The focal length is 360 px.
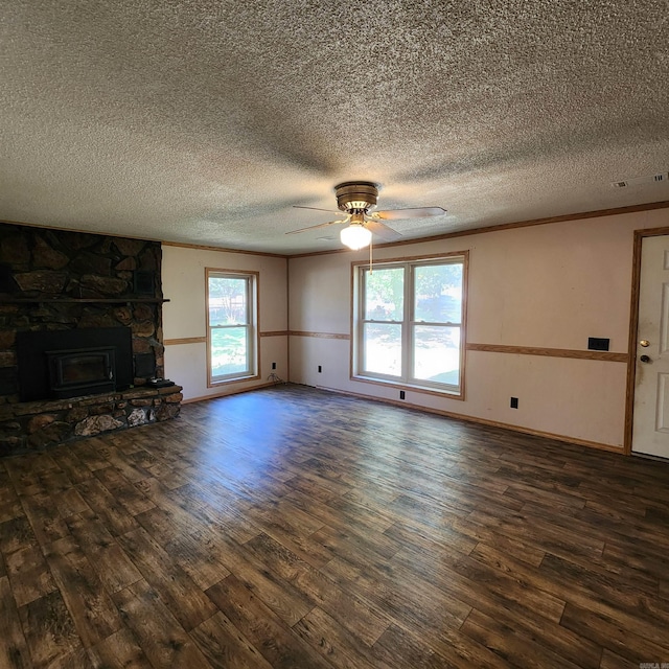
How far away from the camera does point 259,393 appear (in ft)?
19.7

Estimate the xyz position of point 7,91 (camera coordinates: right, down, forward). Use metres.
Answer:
(-1.36, -1.01, 1.50)

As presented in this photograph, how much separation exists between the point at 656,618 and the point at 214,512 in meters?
2.53

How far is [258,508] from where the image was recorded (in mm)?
2619

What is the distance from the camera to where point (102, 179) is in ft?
8.42

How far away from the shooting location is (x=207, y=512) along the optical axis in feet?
8.43

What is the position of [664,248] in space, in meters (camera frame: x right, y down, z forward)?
(3.01, -0.79, 3.29)

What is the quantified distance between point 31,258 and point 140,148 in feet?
9.92

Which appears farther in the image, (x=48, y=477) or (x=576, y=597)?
(x=48, y=477)

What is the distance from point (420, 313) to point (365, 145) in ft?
10.9

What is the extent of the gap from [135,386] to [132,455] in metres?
1.40

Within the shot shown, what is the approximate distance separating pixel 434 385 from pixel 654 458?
233cm

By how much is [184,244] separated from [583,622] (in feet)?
18.3

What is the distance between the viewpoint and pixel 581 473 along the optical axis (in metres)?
3.17

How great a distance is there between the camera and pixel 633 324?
11.4ft

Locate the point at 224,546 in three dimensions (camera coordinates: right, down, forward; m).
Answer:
(-0.68, 1.30, 2.22)

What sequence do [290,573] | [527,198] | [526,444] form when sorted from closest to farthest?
[290,573] < [527,198] < [526,444]

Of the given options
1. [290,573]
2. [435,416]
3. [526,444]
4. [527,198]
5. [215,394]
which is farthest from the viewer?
[215,394]

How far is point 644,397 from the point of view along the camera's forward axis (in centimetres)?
344

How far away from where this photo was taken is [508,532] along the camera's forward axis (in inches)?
92.7

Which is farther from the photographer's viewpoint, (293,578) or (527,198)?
(527,198)

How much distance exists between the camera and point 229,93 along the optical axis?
1.52 metres
